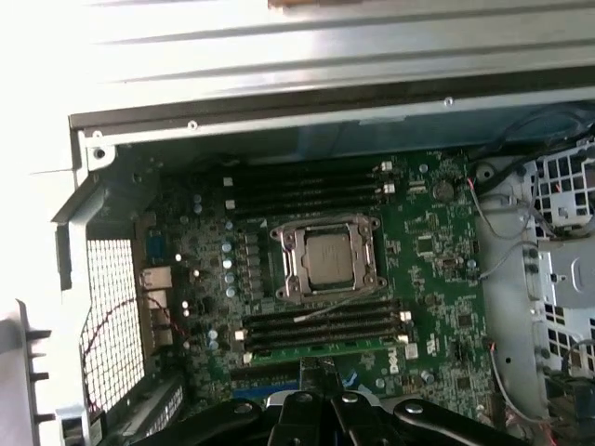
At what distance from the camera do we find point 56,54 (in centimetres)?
35.8

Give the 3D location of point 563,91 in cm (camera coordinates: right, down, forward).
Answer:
(14.5, -7.4, 19.9)

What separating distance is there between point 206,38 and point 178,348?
301 mm

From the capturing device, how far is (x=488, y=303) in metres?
0.359

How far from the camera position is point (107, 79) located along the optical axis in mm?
359

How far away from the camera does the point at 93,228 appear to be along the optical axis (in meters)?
0.231

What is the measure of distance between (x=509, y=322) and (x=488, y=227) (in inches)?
4.23

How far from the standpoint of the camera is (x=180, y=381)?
32.3cm

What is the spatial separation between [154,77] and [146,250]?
6.80 inches

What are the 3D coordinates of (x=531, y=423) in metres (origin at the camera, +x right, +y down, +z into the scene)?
(0.219, 0.184, 0.341)

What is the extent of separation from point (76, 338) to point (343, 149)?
23.7cm

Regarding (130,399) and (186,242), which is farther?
(186,242)

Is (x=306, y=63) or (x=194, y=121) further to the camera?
(x=306, y=63)

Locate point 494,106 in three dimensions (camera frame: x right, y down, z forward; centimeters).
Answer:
(10.7, -6.6, 19.8)

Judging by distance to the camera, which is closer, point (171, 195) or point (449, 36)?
point (171, 195)

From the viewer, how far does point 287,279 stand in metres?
0.336

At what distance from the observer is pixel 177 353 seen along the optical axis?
1.089ft

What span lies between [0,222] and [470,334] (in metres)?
0.465

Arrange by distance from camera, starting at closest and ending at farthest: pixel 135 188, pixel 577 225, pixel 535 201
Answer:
pixel 135 188 < pixel 577 225 < pixel 535 201

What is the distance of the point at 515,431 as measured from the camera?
0.342 m

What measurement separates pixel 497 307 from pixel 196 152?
316 millimetres

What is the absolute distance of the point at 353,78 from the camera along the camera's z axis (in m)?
0.367

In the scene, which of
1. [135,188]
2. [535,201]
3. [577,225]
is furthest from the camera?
[535,201]
